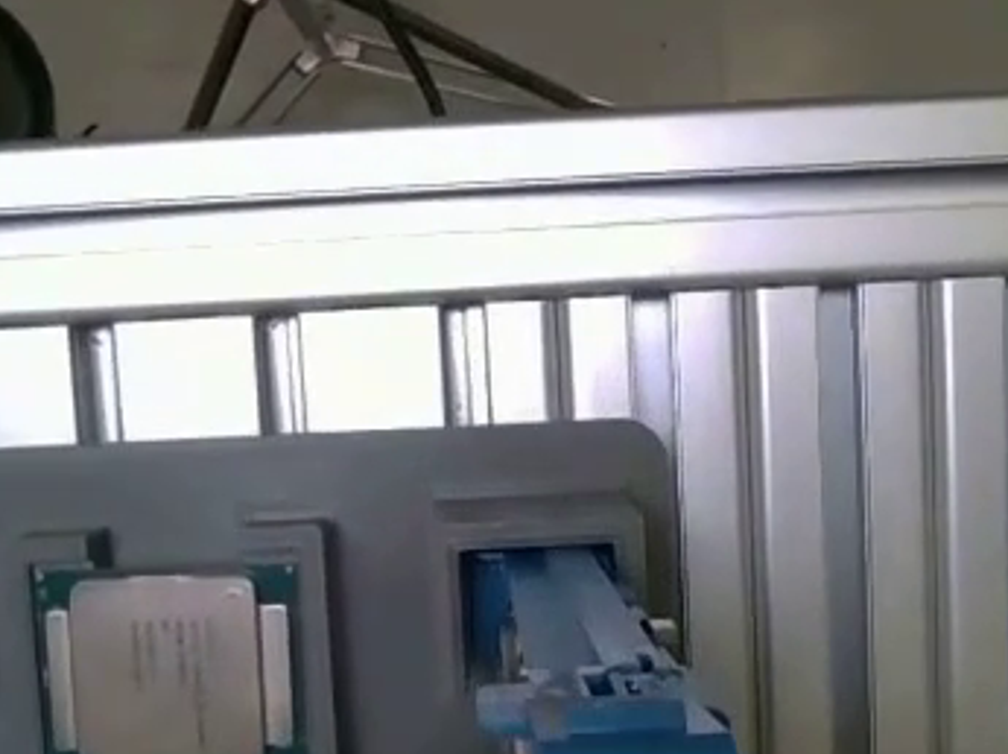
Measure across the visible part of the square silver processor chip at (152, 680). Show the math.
True size ≈ 3.8 cm
Edge pixels: (71, 685), (258, 674)
Size in pixels = √((258 − 71)² + (685 − 674)²) = 187 px
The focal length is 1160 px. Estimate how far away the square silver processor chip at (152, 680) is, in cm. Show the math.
Depth = focal length × true size / size in pixels = 1160 × 3.8 / 187 = 23.6 cm
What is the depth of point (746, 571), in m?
0.253
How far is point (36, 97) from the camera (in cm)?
100.2
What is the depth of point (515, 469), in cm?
23.9
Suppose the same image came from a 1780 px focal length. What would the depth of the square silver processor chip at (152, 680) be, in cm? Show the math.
Depth = focal length × true size / size in pixels = 1780 × 3.8 / 187 = 36.2 cm
